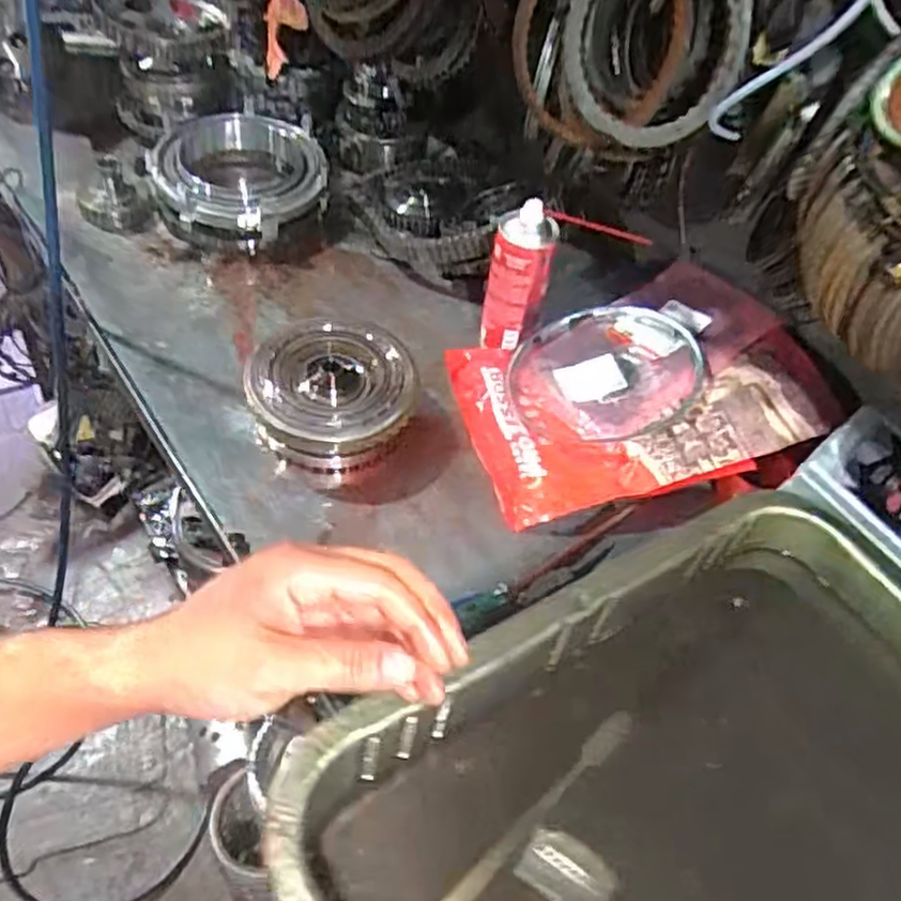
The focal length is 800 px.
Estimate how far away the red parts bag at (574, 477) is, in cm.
86.9
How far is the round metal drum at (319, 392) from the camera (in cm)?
85.4
